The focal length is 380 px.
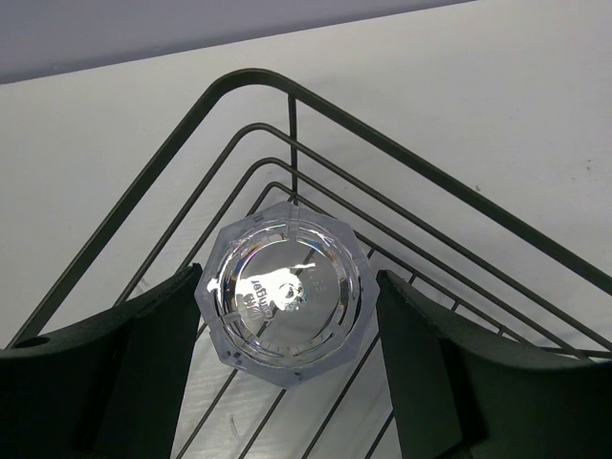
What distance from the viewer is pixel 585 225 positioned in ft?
0.841

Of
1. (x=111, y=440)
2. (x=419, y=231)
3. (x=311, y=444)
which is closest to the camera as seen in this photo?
(x=111, y=440)

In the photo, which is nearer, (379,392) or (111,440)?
(111,440)

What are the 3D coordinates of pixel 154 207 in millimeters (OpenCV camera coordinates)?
(-105, -17, 261)

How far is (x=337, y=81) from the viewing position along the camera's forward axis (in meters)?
0.277

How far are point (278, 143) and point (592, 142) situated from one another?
22.6cm

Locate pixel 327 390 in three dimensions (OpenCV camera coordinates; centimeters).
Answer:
(1.4, 10.1, 23.6)

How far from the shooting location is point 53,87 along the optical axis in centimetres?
27.9

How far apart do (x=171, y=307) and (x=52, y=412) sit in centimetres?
5.2

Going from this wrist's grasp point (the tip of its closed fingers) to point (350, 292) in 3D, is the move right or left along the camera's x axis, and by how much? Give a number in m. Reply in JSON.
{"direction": "right", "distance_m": 0.022}

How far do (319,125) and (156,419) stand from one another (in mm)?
219

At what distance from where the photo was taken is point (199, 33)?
27.5cm

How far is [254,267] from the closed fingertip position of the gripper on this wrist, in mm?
18

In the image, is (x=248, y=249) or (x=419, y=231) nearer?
(x=248, y=249)

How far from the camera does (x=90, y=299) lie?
0.251 m

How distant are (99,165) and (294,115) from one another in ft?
0.567

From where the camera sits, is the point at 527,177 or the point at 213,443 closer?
the point at 213,443

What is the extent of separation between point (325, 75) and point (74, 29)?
0.574ft

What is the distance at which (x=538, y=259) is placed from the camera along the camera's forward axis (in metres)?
0.252

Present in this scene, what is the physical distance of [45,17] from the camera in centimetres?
23.7

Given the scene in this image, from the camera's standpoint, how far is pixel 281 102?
0.901 feet

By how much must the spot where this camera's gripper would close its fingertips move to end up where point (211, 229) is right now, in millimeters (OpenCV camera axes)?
(-56, -19, 102)

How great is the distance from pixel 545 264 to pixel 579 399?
0.245 meters

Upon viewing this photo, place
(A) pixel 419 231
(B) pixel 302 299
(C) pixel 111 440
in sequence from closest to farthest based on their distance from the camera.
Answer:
(C) pixel 111 440 < (B) pixel 302 299 < (A) pixel 419 231

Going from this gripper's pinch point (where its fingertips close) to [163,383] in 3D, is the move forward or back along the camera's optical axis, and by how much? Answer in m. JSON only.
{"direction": "back", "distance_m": 0.042}

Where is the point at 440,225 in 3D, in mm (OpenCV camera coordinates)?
(94, -5, 258)

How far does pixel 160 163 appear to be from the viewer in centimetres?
14.9
